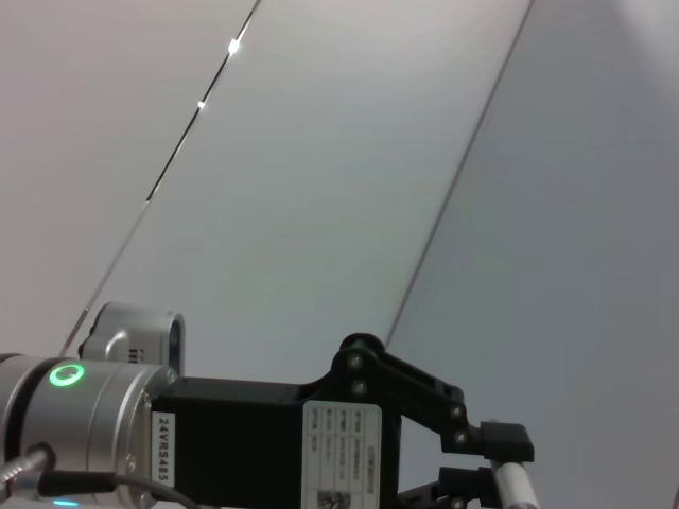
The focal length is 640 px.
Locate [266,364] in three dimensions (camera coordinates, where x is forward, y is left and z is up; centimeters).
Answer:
(78.2, 9.7, -13.2)

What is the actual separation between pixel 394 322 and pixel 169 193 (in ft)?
1.11

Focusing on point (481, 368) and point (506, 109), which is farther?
point (506, 109)

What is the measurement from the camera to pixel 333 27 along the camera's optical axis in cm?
82.7

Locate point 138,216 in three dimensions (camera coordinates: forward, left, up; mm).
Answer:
(709, 228, 43)

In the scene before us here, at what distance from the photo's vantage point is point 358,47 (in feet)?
2.76

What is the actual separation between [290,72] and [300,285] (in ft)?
0.87

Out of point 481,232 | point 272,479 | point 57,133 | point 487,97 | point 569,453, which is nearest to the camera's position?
point 272,479

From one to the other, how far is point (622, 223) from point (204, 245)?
455 millimetres

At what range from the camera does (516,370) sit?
67.3 centimetres

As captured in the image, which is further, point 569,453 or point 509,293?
point 509,293

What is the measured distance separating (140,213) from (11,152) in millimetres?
137

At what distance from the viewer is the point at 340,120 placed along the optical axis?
2.717 ft

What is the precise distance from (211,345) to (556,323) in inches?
15.16

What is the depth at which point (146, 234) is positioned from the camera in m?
0.72

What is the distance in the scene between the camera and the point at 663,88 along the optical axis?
704mm

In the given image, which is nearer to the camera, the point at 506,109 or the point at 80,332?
the point at 80,332

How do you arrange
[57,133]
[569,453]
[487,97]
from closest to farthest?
[569,453] < [57,133] < [487,97]

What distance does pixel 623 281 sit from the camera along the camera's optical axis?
62.7 centimetres

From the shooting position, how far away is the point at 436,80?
895mm

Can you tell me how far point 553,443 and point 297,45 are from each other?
545 millimetres

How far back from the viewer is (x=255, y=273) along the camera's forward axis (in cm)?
77.5

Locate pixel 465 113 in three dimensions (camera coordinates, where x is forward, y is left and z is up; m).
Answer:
(0.917, -0.169, 0.203)
